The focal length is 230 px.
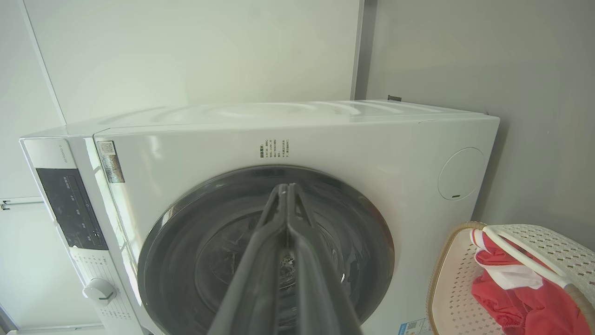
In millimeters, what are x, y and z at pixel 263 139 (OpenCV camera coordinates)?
(-54, -71, 370)

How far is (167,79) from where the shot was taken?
2.795 ft

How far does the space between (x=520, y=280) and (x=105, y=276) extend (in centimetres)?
76.8

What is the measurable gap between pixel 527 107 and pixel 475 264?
312mm

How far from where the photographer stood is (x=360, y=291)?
498 mm

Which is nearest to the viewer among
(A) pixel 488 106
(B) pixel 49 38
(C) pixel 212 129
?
(C) pixel 212 129

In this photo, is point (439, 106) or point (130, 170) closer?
point (130, 170)

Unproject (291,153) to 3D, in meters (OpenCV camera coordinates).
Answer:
(-0.010, -0.051, 0.385)

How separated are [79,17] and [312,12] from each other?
2.615ft

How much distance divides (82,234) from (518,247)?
2.429 feet

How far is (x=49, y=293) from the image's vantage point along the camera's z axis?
1.051 metres

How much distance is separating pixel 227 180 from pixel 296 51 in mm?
735

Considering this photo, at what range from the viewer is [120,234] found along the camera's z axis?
0.432 meters

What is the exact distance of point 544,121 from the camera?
0.385 meters

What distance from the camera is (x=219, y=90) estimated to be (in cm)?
90.0

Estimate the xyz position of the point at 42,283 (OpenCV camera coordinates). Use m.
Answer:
(-1.206, 0.471, 1.023)

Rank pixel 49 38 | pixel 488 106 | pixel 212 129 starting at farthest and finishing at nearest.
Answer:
pixel 49 38 → pixel 488 106 → pixel 212 129

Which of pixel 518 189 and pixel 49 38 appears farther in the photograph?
pixel 49 38

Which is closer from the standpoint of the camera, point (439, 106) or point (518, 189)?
point (518, 189)

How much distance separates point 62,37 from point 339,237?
110.2cm

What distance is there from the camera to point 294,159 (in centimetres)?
39.0

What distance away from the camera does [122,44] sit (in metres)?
0.783

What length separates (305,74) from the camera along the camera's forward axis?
0.936 metres
